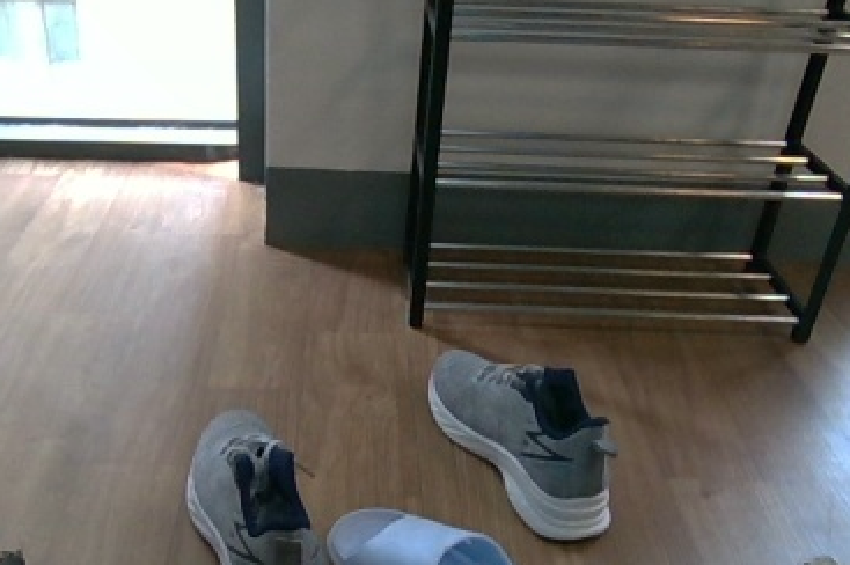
[request] Would pulling the rack at pixel <772, 172> to the left bring it closer to the centre of the photo?
A. no B. yes
[reply] B
[request] If someone looks at this photo as it is, which side, right or left, should they search for the rack at pixel <772, 172>?
A. left B. right
[reply] B
